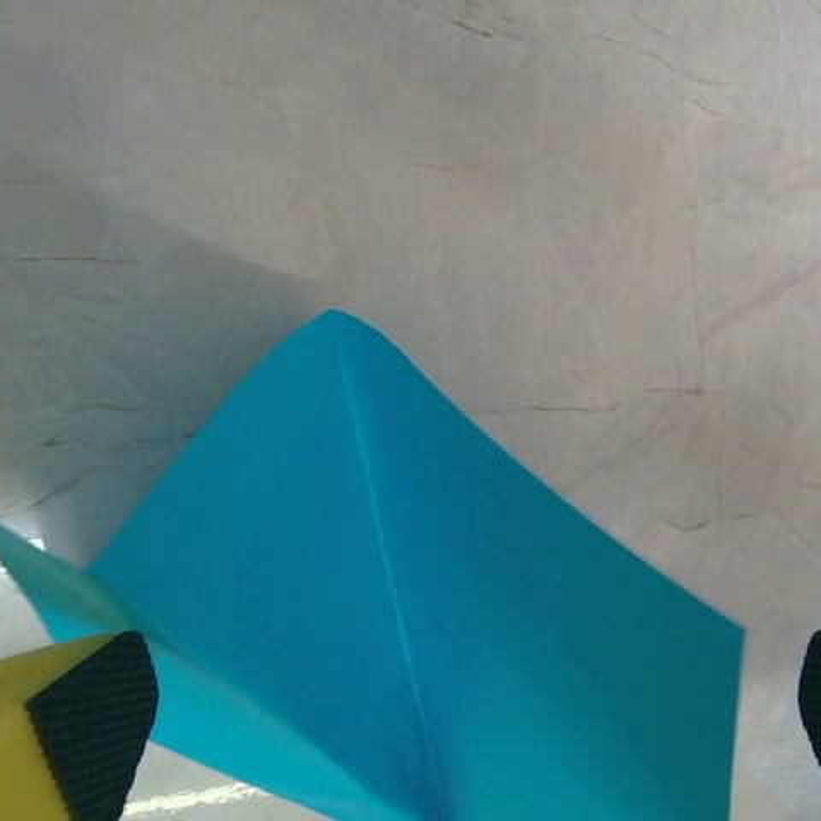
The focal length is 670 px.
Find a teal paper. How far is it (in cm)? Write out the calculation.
Location: (394, 631)
Endpoints: (231, 773), (497, 447)
Size in pixels = √((497 - 231)² + (773 - 447)²) = 421 px
True size ≈ 10.1 cm
Depth = focal length × true size / size in pixels = 670 × 10.1 / 421 = 16.1 cm
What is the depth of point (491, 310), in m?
0.158
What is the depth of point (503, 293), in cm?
15.8
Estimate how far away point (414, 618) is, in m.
0.165
